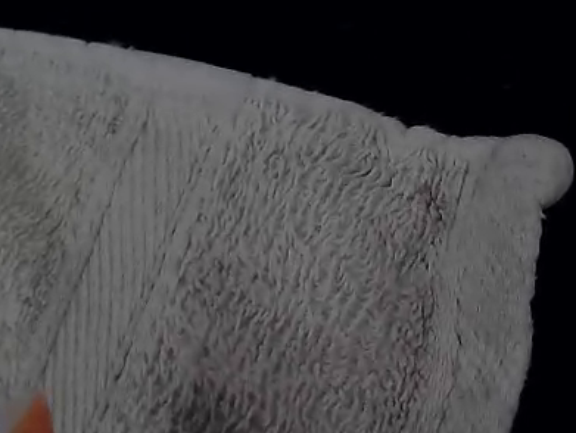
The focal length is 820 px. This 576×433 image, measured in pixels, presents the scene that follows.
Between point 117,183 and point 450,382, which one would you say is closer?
point 450,382

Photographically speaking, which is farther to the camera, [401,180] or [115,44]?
[115,44]

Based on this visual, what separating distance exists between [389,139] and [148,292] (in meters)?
0.048

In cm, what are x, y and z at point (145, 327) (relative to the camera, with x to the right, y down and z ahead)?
(-2.4, 1.8, 13.5)

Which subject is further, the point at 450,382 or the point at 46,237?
the point at 46,237

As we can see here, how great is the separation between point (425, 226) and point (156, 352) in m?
0.048

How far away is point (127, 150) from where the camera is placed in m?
0.148

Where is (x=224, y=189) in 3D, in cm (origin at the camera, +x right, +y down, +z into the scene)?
(-1.1, -0.5, 13.8)

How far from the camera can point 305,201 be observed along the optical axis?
0.132 meters

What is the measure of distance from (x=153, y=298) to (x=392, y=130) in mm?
48

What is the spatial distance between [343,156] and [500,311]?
37mm

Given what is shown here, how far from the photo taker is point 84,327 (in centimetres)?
13.9

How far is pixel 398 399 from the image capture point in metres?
0.116

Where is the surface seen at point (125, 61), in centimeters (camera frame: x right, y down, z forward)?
(-3.2, -3.1, 15.6)

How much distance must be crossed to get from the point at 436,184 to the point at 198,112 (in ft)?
0.153

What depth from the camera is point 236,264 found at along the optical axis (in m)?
0.133

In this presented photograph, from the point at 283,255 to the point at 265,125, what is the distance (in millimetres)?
24

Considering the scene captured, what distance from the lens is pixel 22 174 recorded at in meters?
0.154

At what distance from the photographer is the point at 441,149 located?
126 millimetres

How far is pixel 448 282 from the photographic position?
0.387 feet

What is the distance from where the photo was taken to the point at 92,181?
0.149 m
